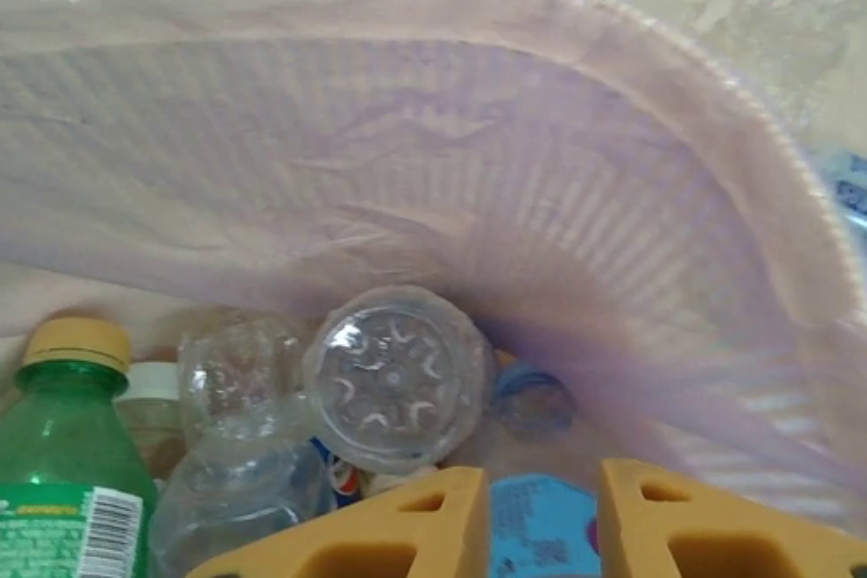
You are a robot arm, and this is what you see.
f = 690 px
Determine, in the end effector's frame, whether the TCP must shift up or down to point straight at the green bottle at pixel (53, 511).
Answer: You'd move down.
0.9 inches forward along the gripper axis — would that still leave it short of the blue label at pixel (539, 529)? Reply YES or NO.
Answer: YES
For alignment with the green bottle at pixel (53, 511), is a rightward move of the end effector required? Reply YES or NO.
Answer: NO
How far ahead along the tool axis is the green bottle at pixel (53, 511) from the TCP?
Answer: Still 0.062 metres.
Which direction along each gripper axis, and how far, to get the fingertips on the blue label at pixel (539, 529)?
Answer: The gripper should go 0.001 metres to the right, 0.070 metres down and 0.055 metres forward.
